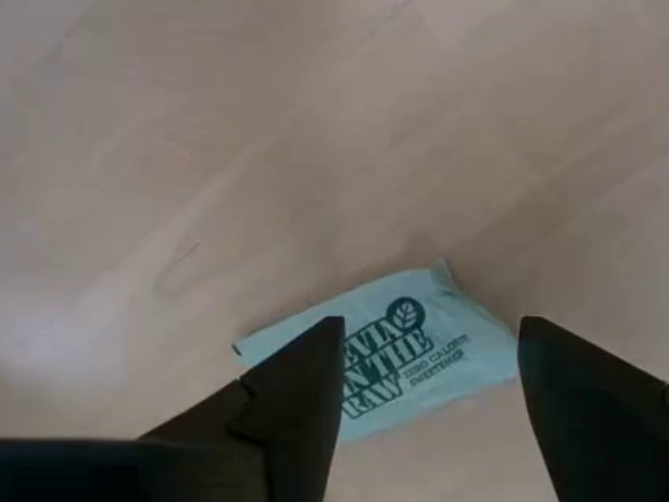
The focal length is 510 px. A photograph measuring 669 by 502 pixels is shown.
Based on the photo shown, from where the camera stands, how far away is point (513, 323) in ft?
0.377

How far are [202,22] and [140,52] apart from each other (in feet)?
0.053

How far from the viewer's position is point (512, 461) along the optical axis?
0.122 m

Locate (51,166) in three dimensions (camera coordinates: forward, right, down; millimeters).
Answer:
(128, -69, -21)

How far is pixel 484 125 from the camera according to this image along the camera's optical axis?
108 mm

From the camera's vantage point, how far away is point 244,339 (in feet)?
0.419

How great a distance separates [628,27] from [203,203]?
0.100 metres

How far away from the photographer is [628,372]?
0.240 ft

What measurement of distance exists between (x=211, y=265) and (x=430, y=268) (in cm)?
5.3

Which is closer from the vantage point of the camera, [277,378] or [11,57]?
[277,378]

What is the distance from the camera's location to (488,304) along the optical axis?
11.5 cm

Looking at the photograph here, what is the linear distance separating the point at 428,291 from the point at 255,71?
0.205ft

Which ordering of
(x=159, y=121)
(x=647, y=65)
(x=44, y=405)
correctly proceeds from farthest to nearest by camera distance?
(x=44, y=405)
(x=159, y=121)
(x=647, y=65)

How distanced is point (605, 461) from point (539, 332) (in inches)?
1.10

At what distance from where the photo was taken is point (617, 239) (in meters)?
0.107

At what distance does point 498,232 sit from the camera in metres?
0.111

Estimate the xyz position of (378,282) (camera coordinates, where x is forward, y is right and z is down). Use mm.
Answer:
(117, 10, 7)

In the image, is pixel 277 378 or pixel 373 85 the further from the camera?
pixel 373 85

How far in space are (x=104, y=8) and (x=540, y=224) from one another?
109 millimetres

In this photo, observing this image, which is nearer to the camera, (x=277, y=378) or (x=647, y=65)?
(x=277, y=378)

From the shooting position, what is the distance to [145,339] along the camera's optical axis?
13.3 cm

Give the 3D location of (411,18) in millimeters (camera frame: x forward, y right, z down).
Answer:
(106, 16, -49)

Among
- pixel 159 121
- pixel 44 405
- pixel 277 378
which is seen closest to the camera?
pixel 277 378
